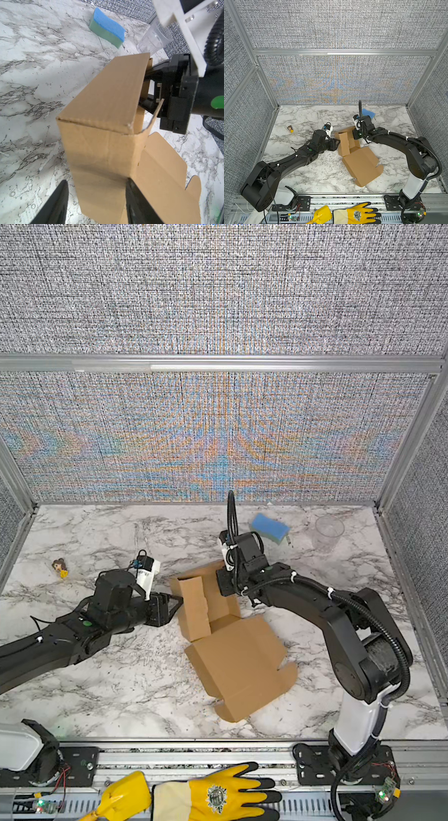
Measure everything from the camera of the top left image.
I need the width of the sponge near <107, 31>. 6 centimetres
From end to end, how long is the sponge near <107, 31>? 11 centimetres
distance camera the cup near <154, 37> 40 centimetres
